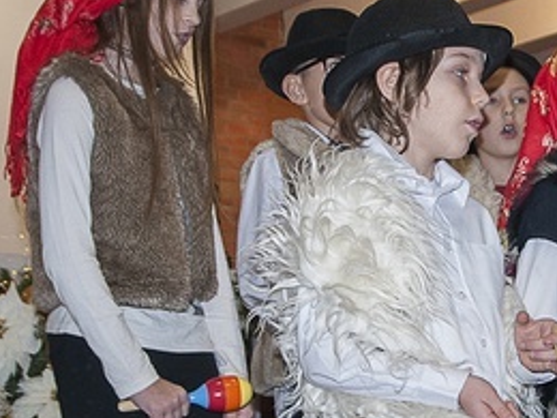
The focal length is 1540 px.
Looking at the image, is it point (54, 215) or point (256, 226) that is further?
point (256, 226)

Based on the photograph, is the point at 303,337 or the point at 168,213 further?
the point at 168,213

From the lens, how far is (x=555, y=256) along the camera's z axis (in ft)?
8.73

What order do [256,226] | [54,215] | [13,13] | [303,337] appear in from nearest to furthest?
[303,337] → [54,215] → [256,226] → [13,13]

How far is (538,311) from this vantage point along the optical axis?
2.62 meters

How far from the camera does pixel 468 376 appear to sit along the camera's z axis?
2255 mm

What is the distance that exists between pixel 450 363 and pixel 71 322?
82 centimetres

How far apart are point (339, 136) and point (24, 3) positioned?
19.5 feet

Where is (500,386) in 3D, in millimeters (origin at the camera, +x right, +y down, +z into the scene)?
(351, 283, 2418)

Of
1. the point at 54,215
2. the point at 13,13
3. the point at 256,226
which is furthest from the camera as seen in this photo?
the point at 13,13

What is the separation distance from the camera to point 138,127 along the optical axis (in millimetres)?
2951

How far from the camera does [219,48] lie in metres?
10.2

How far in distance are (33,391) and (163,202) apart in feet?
4.00

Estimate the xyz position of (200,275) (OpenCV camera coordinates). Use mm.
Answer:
(-146, 126, 2943)

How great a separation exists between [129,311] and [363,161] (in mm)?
690

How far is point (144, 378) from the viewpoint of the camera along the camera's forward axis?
271 cm

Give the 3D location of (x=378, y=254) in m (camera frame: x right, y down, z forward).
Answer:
(0.15, 0.07, 2.32)

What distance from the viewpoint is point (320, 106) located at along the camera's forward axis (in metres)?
3.60

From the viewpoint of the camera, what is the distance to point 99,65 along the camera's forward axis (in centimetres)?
298

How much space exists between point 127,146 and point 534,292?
820 mm

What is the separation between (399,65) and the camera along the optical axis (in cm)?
256

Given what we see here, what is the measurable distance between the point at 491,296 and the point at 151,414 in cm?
66

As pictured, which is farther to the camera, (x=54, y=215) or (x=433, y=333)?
(x=54, y=215)
